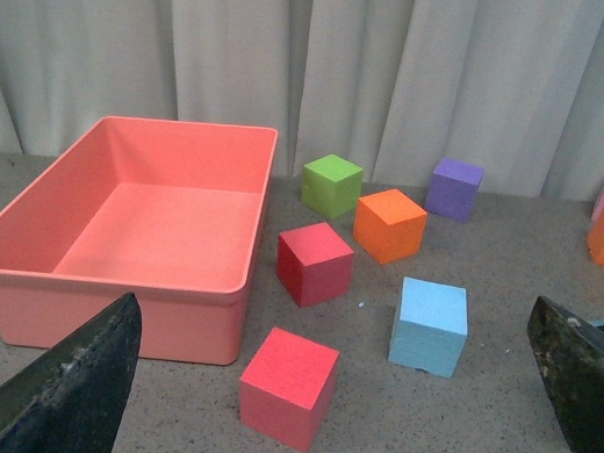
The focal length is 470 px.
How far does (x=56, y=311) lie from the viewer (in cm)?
38.1

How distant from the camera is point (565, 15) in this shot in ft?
1.92

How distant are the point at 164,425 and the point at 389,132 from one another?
0.50 metres

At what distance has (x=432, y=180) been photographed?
64.4 cm

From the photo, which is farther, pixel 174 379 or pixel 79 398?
pixel 174 379

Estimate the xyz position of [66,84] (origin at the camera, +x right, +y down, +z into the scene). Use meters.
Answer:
(-0.358, -0.217, 0.691)

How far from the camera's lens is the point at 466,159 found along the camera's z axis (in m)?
0.72

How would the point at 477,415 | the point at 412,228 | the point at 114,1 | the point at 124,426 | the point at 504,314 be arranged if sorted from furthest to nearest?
the point at 114,1
the point at 412,228
the point at 504,314
the point at 477,415
the point at 124,426

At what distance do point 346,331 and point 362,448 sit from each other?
12.4 centimetres

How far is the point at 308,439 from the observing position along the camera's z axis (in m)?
0.35

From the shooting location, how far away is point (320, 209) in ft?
2.13

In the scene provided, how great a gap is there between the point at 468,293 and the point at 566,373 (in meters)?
0.47

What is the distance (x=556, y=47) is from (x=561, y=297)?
0.32 m

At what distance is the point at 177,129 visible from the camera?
631 millimetres

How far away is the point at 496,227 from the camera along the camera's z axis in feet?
2.15

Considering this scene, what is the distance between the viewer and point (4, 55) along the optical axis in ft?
2.20

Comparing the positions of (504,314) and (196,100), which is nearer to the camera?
(504,314)

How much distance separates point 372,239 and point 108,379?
0.50m

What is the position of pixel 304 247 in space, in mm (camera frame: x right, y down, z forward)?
(3, 22, 480)

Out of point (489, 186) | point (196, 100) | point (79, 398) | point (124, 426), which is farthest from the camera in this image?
point (489, 186)

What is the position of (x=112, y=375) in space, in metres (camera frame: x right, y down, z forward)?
(-0.035, 0.028, 0.084)

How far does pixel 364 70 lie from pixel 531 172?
11.84 inches

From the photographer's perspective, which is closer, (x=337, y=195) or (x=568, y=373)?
(x=568, y=373)
